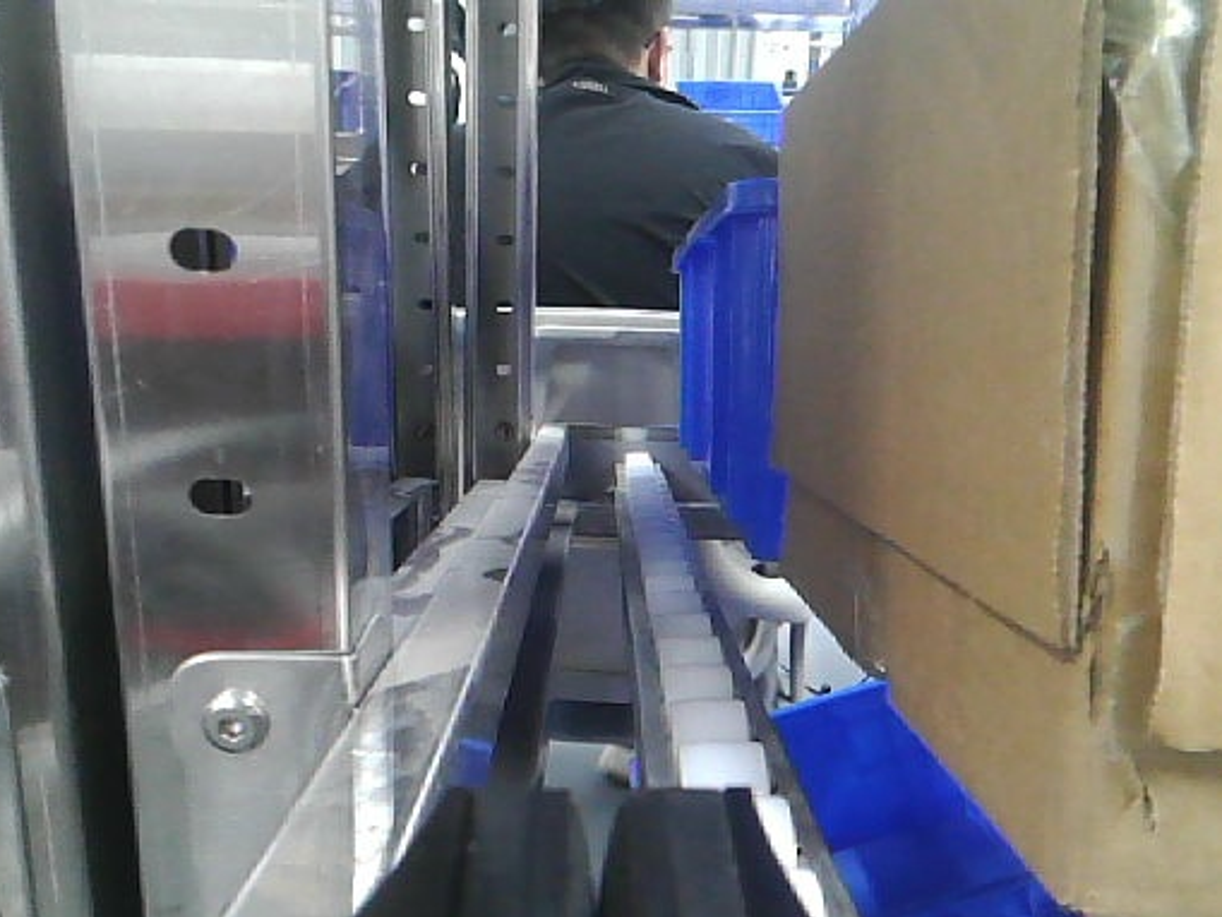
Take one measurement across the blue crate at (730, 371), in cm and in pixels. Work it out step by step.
Real size ≈ 17.9 cm
Edge pixels: (725, 196), (735, 523)
Size in pixels = √((735 − 725)² + (523 − 196)²) = 327 px
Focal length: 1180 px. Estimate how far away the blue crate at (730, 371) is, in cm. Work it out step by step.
Distance from the camera = focal length × real size ÷ size in pixels = 1180 × 17.9 ÷ 327 = 64.6 cm
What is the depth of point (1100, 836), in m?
0.217
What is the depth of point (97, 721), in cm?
25.6
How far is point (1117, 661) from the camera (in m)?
0.210
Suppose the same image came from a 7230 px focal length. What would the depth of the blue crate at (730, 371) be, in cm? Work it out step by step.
Distance from the camera = focal length × real size ÷ size in pixels = 7230 × 17.9 ÷ 327 = 395.8 cm
